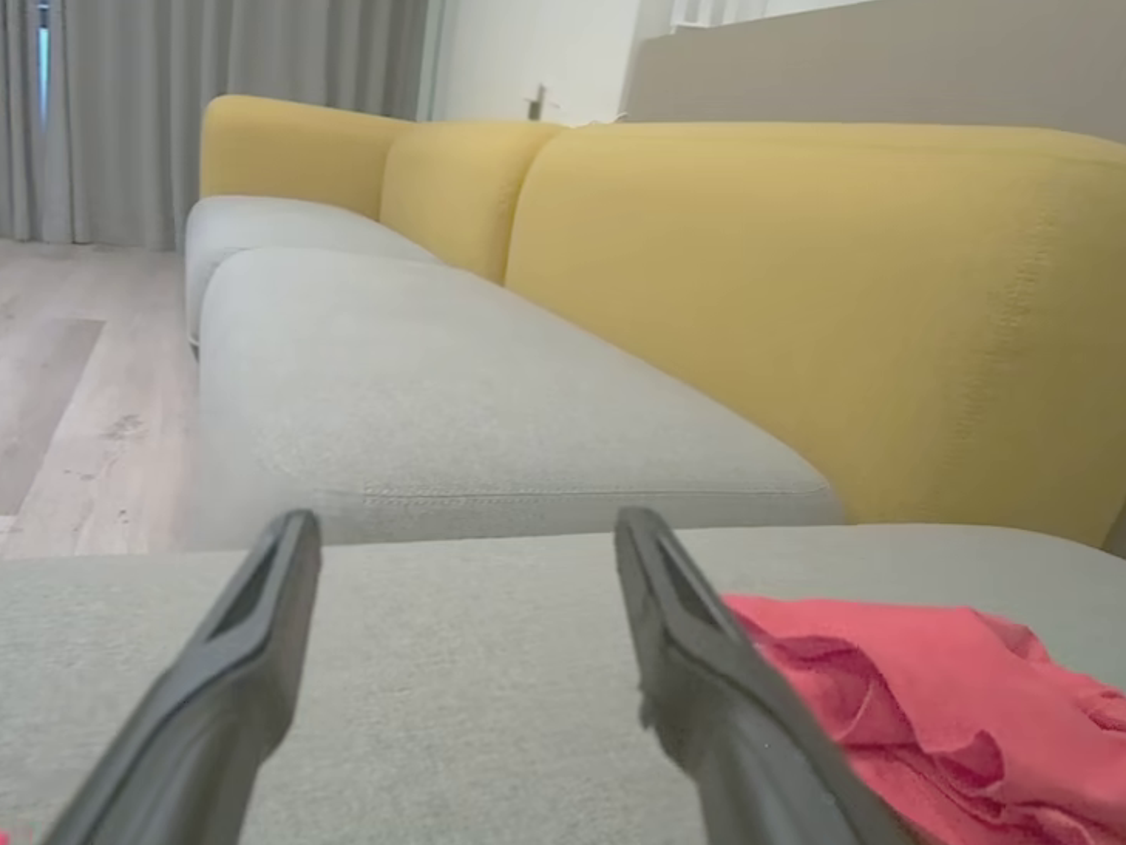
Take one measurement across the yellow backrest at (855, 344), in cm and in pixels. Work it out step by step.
Real size ≈ 40.9 cm
Opposite edges: (841, 497), (877, 125)
Size in pixels = √((877 − 841)² + (497 − 125)²) = 374 px
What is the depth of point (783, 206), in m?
0.872
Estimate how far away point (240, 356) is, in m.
0.836
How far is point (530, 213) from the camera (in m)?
1.516
